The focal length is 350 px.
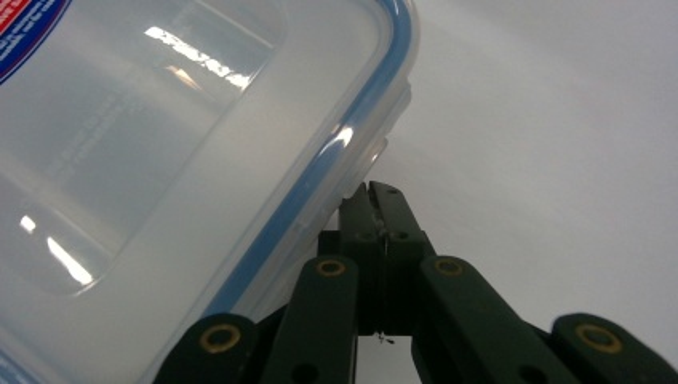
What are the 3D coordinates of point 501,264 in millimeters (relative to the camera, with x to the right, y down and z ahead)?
(73, 33, 155)

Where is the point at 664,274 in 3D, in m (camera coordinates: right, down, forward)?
(0.144, 0.037, 0.152)

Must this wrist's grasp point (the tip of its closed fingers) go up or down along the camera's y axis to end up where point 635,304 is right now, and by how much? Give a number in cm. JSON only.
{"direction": "down", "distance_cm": 4.3}

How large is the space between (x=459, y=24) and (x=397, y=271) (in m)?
0.15

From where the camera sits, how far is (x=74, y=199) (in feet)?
0.56

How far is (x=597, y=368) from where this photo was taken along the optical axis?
0.161 feet

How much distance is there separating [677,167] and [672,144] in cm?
1.1

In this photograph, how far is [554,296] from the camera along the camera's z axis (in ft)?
0.50

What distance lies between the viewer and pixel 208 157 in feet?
0.58

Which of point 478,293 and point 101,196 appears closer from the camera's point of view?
point 478,293

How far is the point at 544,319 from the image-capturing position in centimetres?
15.1

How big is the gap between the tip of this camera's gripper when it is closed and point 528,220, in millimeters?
91

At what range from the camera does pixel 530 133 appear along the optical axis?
0.540ft

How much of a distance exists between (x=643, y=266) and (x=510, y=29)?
0.13 m

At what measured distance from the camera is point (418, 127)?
16.6cm

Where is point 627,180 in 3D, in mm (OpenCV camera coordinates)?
(134, -5, 160)

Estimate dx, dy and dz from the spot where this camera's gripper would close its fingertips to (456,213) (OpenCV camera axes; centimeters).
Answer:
(4.5, 0.4, 4.7)

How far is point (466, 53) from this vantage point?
17.1 cm

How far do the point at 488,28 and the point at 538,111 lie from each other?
4.8 cm

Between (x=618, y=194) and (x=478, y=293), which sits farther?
(x=618, y=194)

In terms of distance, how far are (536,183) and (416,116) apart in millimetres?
64

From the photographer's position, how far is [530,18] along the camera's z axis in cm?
17.3

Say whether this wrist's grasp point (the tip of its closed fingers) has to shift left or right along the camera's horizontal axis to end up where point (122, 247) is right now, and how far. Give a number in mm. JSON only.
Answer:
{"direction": "left", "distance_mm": 114}

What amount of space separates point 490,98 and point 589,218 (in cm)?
7.1
